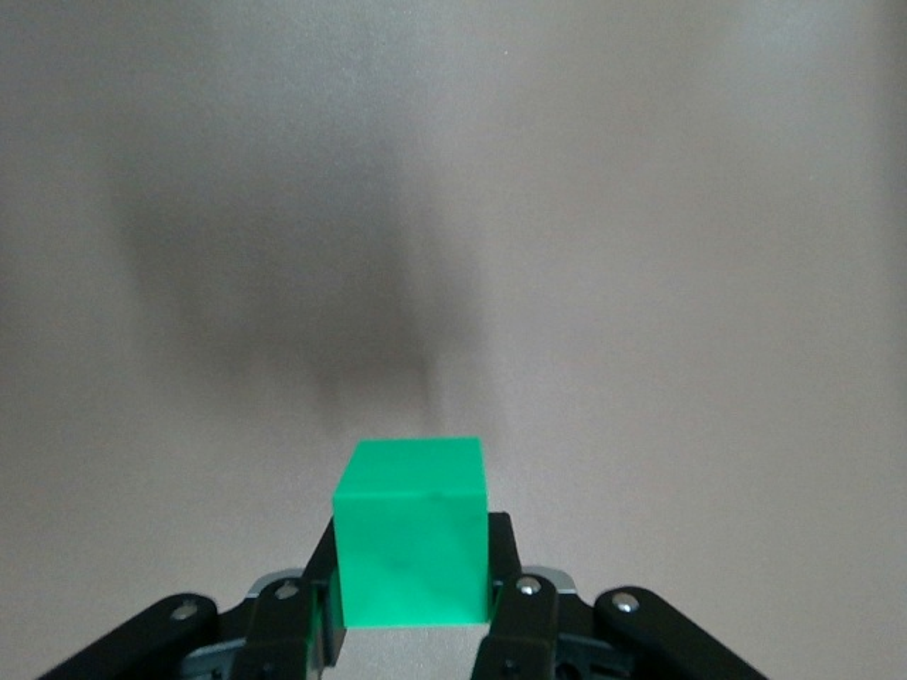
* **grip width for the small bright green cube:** 1.3 inches.
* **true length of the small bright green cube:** 1.9 inches.
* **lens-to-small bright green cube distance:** 4.8 inches.
